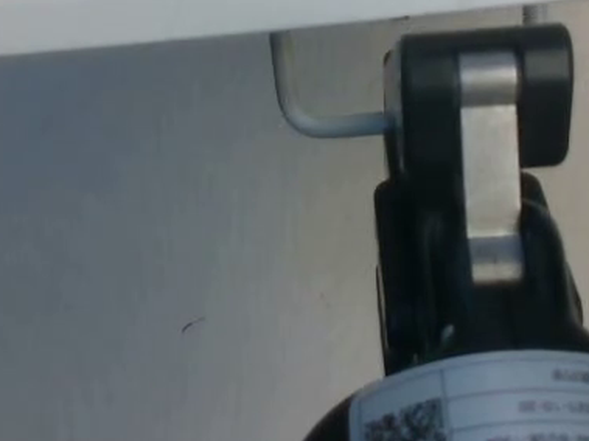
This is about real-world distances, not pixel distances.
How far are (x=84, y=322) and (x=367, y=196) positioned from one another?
183 millimetres

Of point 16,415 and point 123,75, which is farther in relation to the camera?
point 16,415

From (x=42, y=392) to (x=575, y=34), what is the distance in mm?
371

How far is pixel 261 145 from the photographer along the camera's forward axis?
53.6 cm

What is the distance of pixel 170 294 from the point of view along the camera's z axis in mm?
556

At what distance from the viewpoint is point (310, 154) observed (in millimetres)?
535

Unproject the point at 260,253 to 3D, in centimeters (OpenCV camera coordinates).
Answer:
(-2.0, 1.9, 54.8)

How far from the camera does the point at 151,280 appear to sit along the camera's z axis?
0.554 metres

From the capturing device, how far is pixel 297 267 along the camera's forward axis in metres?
0.549

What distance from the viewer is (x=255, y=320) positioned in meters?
0.557

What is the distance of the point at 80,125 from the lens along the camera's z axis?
0.537m

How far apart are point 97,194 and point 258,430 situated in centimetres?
17.1

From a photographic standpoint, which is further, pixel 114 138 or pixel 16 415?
pixel 16 415

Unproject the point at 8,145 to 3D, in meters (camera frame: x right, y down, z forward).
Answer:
(-0.162, -0.043, 0.542)

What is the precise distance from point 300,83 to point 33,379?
0.785 ft

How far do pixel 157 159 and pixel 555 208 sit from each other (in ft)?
0.748

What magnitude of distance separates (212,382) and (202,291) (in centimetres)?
5.7

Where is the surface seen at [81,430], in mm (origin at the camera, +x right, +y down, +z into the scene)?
(-129, 128, 575)

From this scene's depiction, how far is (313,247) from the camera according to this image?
546 mm

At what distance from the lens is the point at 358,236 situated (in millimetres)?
544
